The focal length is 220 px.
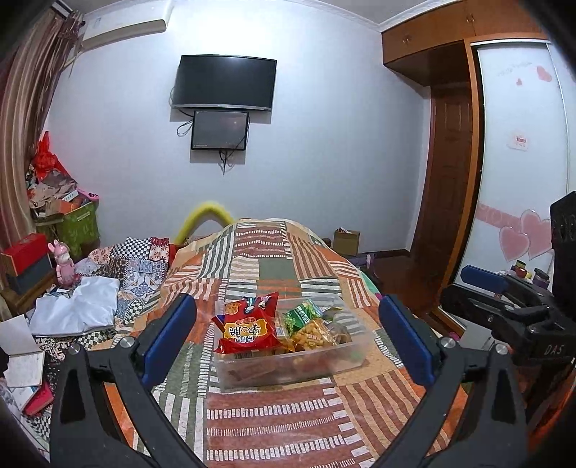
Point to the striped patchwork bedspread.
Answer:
[281,424]

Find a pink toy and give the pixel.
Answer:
[64, 262]

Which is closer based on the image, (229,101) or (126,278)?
(126,278)

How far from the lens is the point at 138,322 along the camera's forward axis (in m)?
0.399

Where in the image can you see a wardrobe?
(521, 143)

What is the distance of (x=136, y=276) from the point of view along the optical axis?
2.726 ft

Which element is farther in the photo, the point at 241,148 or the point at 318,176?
the point at 318,176

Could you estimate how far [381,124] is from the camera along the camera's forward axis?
1779 mm

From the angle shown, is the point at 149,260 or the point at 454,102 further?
the point at 454,102

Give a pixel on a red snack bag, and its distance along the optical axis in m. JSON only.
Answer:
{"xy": [248, 324], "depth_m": 0.293}

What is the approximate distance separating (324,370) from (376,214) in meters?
2.004

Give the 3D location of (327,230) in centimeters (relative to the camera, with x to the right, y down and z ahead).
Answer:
(34.9, -1.8, 197.7)

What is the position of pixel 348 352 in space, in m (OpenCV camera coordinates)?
(0.094, 0.189, 0.305)

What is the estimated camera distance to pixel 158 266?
90.8 centimetres

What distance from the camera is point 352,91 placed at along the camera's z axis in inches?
62.76

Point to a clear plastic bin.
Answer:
(288, 370)

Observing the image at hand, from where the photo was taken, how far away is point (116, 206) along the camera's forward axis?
1345 millimetres

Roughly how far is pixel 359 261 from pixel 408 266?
914 mm

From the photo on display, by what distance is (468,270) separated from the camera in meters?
0.173

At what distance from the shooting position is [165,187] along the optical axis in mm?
1441

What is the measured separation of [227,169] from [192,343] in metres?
1.401

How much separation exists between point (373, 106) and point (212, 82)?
139.6cm
